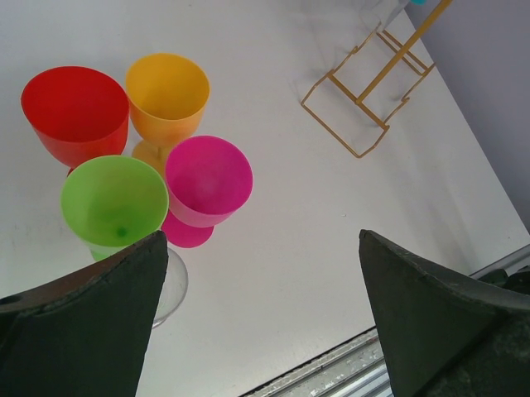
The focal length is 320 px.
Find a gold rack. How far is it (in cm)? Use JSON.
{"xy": [402, 50], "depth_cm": 48.6}
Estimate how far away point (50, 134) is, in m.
0.304
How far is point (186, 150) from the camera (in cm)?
32.6
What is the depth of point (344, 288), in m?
0.500
